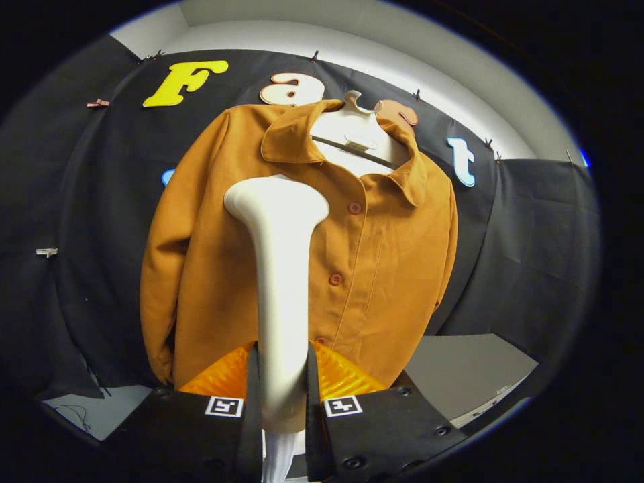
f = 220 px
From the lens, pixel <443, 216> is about 0.30 metres away.
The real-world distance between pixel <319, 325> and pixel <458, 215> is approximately 0.89 metres.
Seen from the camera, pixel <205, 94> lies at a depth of 0.52 metres.
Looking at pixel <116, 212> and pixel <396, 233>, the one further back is pixel <116, 212>.
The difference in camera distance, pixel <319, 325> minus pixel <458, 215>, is -0.59 metres.
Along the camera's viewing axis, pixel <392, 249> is 0.28 metres out.
